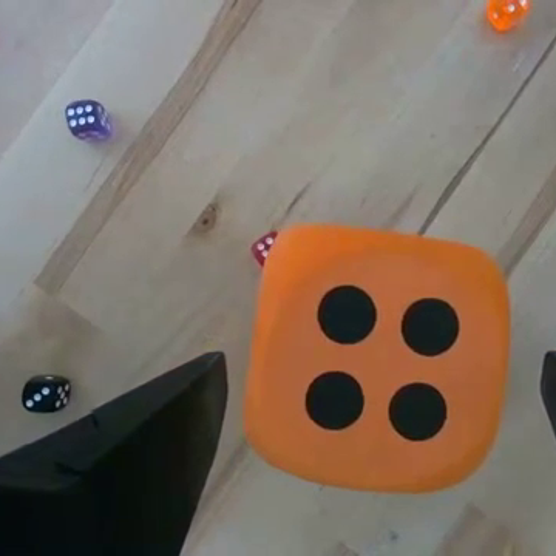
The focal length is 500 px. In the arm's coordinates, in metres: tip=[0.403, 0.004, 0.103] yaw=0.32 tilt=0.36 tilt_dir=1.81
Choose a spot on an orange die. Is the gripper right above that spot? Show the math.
Orange die: at (376, 359)
Going straight down, the gripper lands at: (373, 348)
Gap right in the image ≈ 0.001 m
Gap up in the image ≈ -0.003 m
Image right, in the arm's axes = (cos(yaw), sin(yaw)) = (cos(0.32), sin(0.32)) = (0.949, 0.315)
Image up, in the arm's axes = (-sin(yaw), cos(yaw)) = (-0.315, 0.949)
Move = gap right * image right + gap up * image up = 0.001 * (0.949, 0.315) + (-0.003) * (-0.315, 0.949) = (0.002, -0.003) m
Target = tip + move = (0.403, 0.004) + (0.002, -0.003) = (0.405, 0.001) m
Length of the move = sqrt(0.002^2 + (-0.003)^2) = 0.004 m
Lined up (within 0.02 m)? 0.004 < 0.02, so yes
